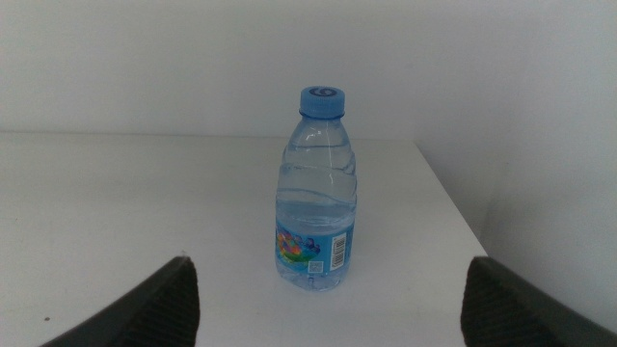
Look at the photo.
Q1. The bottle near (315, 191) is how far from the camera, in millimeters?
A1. About 325 millimeters

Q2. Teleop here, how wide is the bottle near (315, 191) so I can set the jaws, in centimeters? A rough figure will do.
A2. About 6 centimeters

